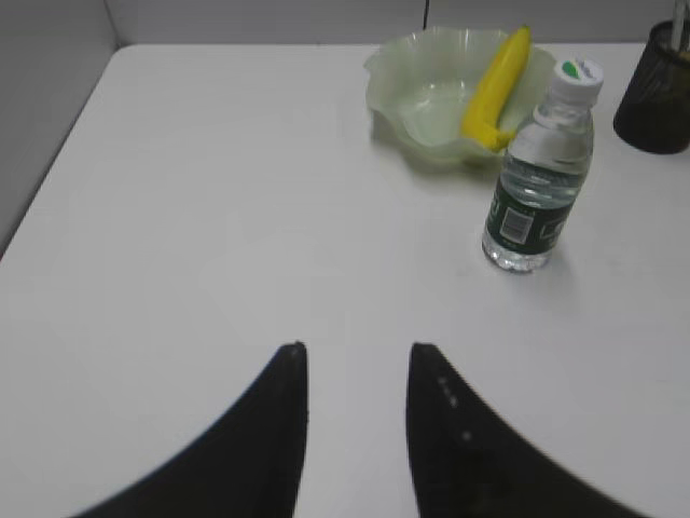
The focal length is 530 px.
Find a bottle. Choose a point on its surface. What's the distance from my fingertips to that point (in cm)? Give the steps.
Where the fingertips would meet: at (357, 395), depth: about 12.0 cm
Bottle: at (538, 183), depth: about 37.8 cm
Forward = object depth - fingertip depth = 37.8 - 12.0 = 25.8 cm
Right of the fingertips: about 13.4 cm
Down from the fingertips: about -7.4 cm
Total distance = sqrt(forward^2 + right^2 + down^2) = sqrt(25.8^2 + 13.4^2 + (-7.4)^2) = 30.0 cm
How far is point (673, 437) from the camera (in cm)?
35.7
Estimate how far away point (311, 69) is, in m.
0.660
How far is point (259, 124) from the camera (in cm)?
58.5
